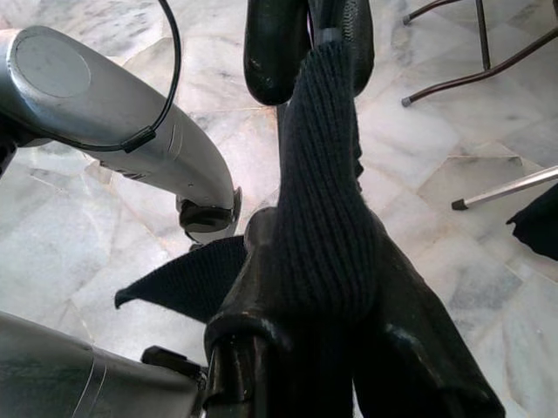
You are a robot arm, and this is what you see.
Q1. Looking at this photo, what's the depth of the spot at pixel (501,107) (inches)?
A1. The spot at pixel (501,107) lies at roughly 38.5 in from the camera.

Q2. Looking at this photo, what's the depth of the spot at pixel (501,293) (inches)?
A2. The spot at pixel (501,293) lies at roughly 33.1 in from the camera.

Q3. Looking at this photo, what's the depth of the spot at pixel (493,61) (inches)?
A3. The spot at pixel (493,61) lies at roughly 40.4 in from the camera.

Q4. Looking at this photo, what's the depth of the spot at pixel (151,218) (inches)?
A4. The spot at pixel (151,218) lies at roughly 34.8 in from the camera.

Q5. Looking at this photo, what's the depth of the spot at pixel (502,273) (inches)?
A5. The spot at pixel (502,273) lies at roughly 33.8 in from the camera.

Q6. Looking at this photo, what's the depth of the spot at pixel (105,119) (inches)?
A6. The spot at pixel (105,119) lies at roughly 11.0 in from the camera.

